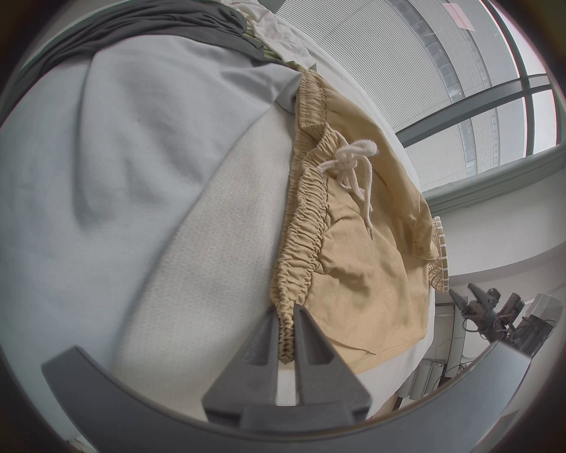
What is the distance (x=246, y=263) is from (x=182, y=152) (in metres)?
0.072

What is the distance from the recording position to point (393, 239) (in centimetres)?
19.7

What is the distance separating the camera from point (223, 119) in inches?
3.39

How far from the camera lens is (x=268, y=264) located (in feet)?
0.305

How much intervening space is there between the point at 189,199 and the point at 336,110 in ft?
0.533

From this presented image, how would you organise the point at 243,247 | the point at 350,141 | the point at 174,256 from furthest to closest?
1. the point at 350,141
2. the point at 243,247
3. the point at 174,256

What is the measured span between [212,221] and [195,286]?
0.036 m

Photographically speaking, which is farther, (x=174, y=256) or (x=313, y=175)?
(x=313, y=175)

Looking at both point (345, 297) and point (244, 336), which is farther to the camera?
point (345, 297)

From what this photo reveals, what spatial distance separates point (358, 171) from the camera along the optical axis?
15.3cm

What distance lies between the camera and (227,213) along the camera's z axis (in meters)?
0.087

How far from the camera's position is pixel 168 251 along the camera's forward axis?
0.207 ft

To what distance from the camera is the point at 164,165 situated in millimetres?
62

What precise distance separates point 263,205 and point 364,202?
0.100 m

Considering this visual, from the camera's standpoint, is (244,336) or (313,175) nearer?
(244,336)

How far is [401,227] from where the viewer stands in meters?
0.198

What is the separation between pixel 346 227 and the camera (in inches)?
4.94

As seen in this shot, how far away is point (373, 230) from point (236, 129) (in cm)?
16.7

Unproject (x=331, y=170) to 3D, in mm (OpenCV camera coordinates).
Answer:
(45, -52, 131)

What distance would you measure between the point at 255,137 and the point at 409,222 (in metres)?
0.237

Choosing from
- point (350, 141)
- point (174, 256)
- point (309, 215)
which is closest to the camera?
point (174, 256)

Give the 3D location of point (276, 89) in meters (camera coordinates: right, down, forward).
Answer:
(-0.006, -0.128, 0.112)

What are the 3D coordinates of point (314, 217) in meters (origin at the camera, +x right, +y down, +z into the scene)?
(0.023, -0.007, 0.109)
